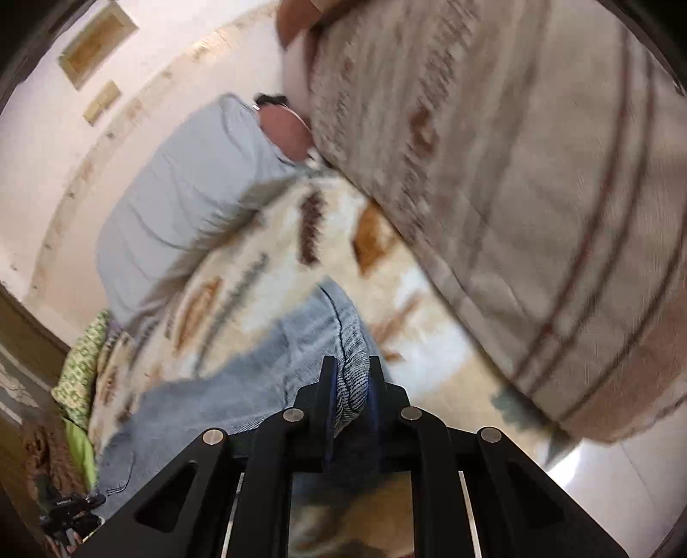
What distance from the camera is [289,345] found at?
245 mm

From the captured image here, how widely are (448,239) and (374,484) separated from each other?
18.6 centimetres

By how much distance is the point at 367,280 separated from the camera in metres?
0.26

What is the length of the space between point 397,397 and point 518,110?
15.7cm

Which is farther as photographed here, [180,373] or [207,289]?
[207,289]

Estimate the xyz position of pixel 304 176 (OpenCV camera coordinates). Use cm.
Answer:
(-9.4, -25.4, 52.6)

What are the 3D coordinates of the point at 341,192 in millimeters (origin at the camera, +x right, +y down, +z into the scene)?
(-10, -163, 405)

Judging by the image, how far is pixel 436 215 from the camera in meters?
0.19

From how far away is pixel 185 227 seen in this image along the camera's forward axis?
1.594 feet

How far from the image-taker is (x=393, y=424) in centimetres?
7.4

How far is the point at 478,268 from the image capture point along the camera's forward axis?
151mm

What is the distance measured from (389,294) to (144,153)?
96.9 cm

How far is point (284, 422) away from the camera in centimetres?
7.2

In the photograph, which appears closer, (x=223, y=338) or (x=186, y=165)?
(x=223, y=338)

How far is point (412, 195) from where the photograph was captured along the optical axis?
0.22m

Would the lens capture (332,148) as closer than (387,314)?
No

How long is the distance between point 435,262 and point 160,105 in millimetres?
994

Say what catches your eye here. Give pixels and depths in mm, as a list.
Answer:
- striped pillow (537, 180): 96 mm
- jeans (241, 382): 252 mm
